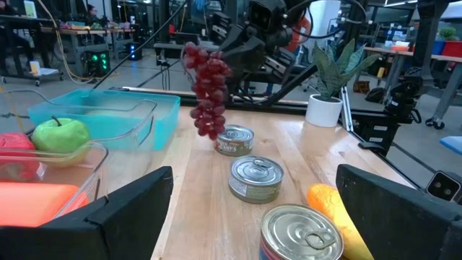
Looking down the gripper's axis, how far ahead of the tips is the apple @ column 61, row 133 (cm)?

24.2 centimetres.

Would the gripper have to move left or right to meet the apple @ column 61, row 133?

Left.

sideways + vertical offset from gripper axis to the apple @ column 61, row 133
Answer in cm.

Left: 27.9 centimetres, down: 7.0 centimetres.

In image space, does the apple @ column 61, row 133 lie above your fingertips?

Yes.

